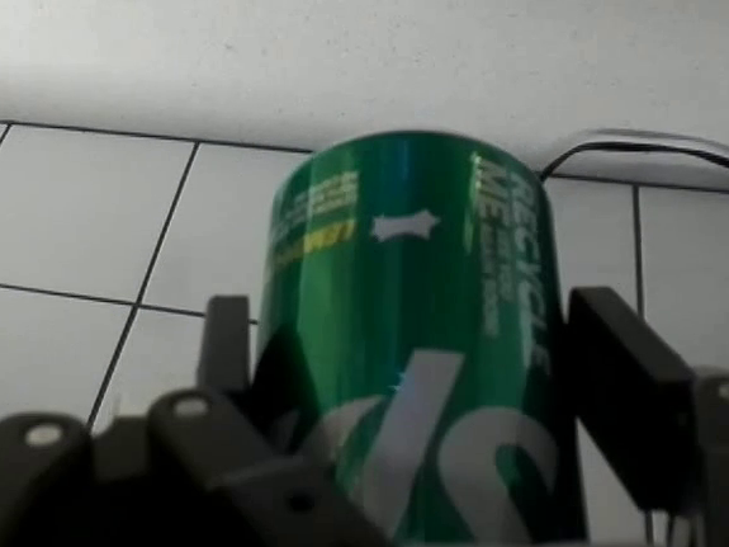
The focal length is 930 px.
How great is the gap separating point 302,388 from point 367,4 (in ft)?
2.10

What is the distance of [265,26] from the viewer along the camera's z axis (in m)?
0.78

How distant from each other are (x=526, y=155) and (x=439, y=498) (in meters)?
0.75

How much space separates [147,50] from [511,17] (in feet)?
1.04

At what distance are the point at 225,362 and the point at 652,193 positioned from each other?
774mm

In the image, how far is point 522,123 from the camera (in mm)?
825

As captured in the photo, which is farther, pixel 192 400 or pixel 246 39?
pixel 246 39

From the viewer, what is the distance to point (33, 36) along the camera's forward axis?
0.82m

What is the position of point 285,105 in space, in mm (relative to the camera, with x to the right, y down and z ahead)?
(-73, -155, 847)

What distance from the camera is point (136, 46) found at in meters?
0.81

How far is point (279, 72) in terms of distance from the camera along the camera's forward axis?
2.679 feet

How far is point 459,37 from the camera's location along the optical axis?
2.498ft

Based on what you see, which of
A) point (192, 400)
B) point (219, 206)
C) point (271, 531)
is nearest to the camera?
point (271, 531)

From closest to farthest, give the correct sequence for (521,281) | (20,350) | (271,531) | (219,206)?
(271,531), (521,281), (20,350), (219,206)

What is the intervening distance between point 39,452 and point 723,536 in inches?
2.93

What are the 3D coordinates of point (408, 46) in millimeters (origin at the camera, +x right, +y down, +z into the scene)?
(35, -189, 775)

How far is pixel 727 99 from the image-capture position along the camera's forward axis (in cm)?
77.7

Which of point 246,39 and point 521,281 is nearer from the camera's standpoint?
point 521,281

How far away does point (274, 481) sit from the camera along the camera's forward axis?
0.10m

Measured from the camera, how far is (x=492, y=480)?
0.14 meters

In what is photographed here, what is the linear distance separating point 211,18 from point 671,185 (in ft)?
1.42

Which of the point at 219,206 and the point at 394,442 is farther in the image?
the point at 219,206

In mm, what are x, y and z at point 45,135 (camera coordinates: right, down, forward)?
(-327, -142, 912)
